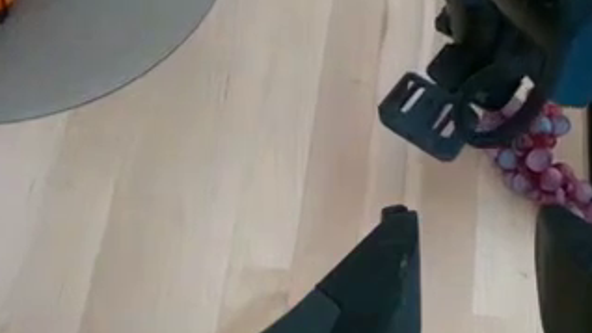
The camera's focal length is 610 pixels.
The estimated depth of the spot at pixel <261, 185> from the camera is 47.1 cm.
The distance between the camera and the spot at pixel <200, 64> comes out to 50.7 cm.
The spot at pixel <162, 196> sits 46.9 cm from the camera.
